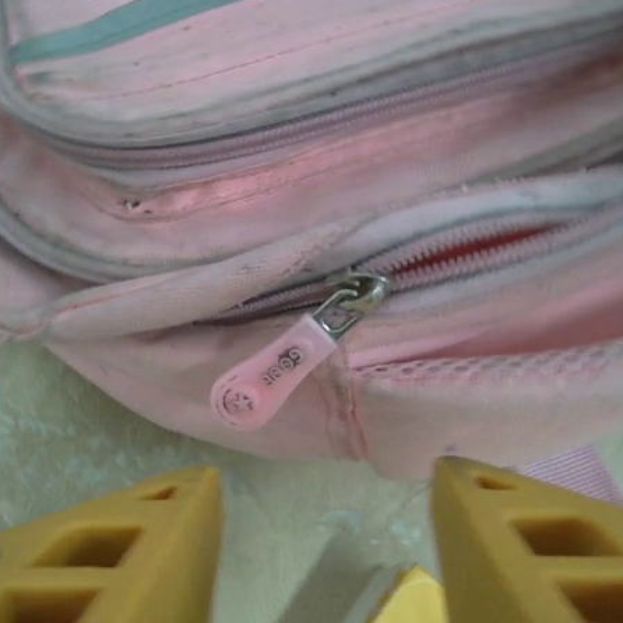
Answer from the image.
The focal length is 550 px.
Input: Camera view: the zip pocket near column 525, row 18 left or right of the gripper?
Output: Right
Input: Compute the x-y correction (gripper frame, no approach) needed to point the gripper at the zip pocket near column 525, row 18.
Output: Right by 0.058 meters, up by 0.072 meters
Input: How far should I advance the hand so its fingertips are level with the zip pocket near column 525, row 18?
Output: 0.102 meters
